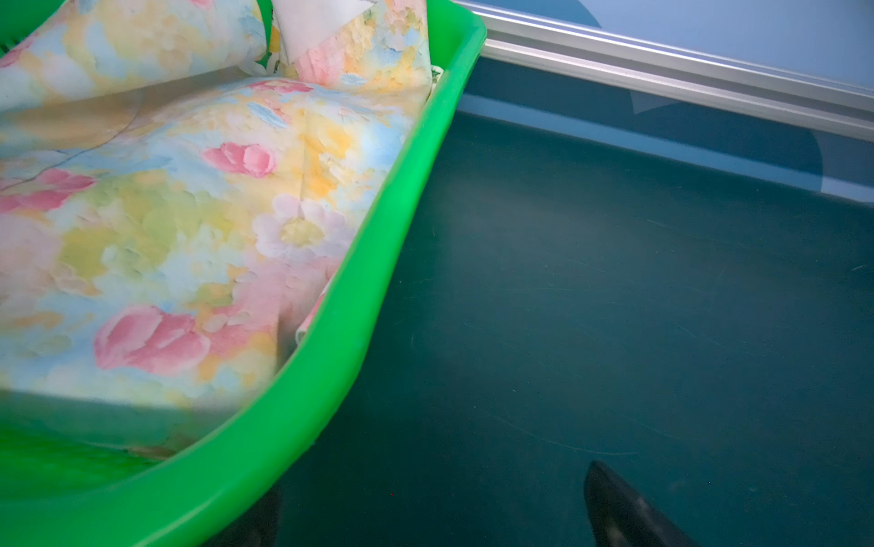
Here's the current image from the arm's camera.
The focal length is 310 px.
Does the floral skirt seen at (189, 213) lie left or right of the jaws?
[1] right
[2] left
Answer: 2
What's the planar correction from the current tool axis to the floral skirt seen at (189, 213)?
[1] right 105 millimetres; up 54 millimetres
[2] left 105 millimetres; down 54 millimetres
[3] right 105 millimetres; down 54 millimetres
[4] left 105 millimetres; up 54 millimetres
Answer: 4
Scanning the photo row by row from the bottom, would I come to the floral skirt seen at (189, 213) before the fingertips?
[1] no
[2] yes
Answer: 1
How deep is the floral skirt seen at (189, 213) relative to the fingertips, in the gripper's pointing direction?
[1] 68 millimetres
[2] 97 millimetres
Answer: 1
